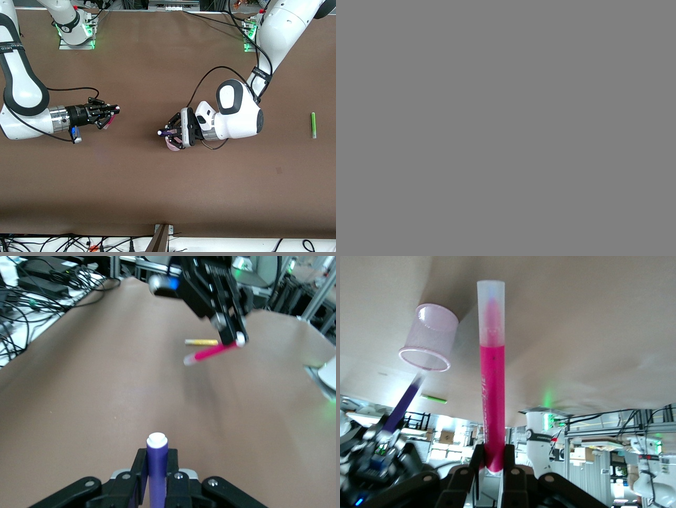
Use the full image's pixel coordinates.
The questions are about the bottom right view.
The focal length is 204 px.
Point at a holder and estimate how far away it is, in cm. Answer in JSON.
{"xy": [430, 337], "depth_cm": 35.1}
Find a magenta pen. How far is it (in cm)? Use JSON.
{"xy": [491, 388], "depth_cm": 12.5}
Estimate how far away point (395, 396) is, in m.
1.076
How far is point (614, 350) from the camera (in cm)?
44.2
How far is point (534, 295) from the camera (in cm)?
31.9
